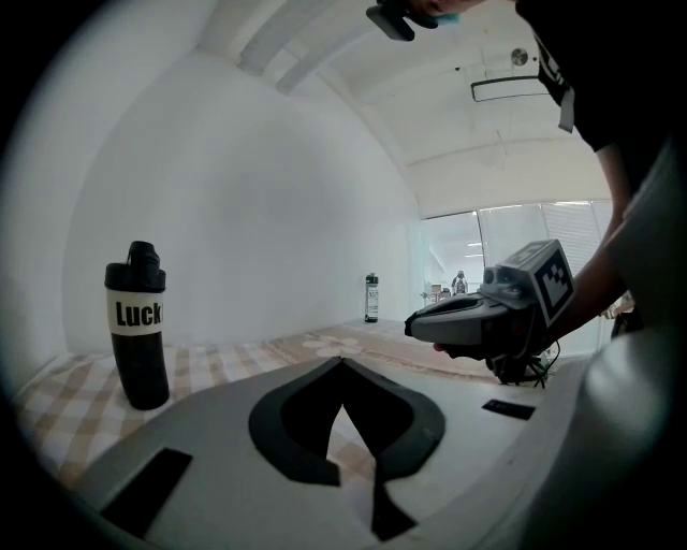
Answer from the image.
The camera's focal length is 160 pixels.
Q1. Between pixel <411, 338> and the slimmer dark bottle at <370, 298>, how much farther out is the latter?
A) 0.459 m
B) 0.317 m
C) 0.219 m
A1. B)

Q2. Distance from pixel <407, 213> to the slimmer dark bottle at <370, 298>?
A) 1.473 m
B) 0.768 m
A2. A)

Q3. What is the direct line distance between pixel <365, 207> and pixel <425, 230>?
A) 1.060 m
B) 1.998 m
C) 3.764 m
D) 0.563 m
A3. B)

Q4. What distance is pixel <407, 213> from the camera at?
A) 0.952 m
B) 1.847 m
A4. B)

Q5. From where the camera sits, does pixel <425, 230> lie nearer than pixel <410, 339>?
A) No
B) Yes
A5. A)

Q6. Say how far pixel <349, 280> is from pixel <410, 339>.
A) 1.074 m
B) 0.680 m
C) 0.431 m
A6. C)

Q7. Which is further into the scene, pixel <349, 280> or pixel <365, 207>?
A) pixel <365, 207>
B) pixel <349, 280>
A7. A)

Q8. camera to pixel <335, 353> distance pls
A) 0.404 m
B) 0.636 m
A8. A)

